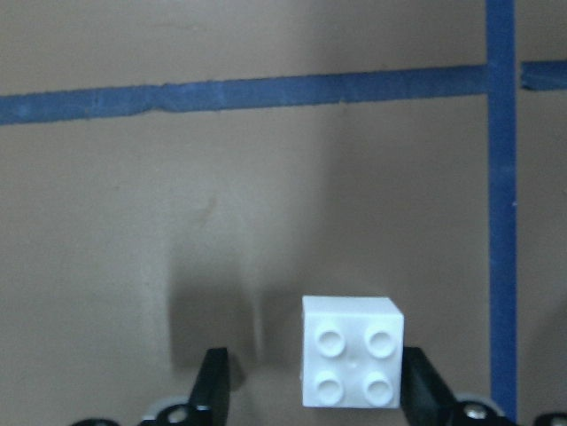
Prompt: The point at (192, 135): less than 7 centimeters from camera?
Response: No.

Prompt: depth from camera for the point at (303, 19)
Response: ~14 centimeters.

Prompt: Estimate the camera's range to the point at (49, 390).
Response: ~16 centimeters.

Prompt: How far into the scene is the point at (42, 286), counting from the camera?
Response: ~15 centimeters.

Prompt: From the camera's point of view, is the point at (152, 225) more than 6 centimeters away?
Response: Yes.

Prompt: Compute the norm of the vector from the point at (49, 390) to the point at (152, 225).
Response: ~8 centimeters.

